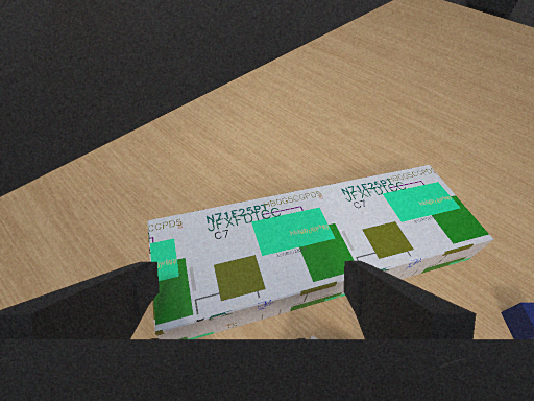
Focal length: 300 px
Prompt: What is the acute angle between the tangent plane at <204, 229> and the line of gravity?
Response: 90°

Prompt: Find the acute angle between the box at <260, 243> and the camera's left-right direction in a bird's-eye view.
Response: 17°

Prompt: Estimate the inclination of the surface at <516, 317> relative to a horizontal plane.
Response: 90°

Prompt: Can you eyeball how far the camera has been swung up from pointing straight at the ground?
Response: 38°

